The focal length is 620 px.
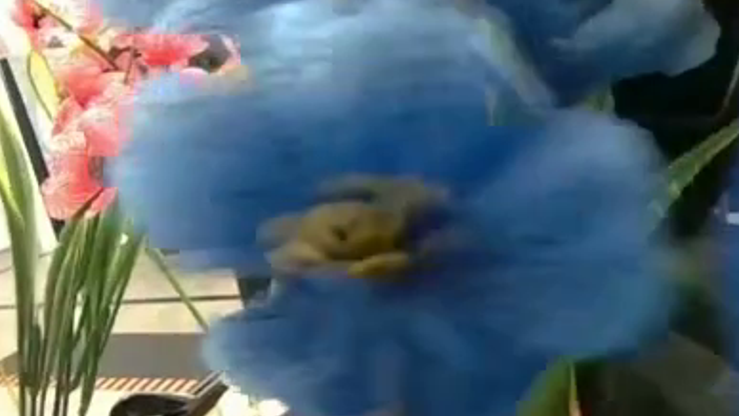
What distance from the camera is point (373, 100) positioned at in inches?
2.81

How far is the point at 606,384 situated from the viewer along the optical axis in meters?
0.08

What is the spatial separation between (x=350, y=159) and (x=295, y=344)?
0.02 m

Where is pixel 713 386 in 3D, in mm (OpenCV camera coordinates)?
(38, 20, 63)

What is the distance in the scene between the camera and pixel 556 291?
7.2cm

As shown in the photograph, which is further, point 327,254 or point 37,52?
point 37,52

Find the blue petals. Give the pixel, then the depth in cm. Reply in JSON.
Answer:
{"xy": [516, 229], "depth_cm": 7.2}

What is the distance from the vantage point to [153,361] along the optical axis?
9.746 feet

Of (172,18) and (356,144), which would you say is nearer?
(356,144)

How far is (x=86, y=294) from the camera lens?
0.928ft

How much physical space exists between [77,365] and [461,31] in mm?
274

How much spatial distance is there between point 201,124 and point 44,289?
0.23 m

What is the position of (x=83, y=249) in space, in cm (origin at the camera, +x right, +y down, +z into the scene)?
(-11.6, 1.7, 27.4)

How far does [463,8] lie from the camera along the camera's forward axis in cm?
7.5

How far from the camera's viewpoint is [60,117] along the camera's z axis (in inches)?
9.73

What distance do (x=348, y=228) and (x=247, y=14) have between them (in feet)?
0.11

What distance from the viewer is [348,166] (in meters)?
0.07

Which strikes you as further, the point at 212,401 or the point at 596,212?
the point at 212,401
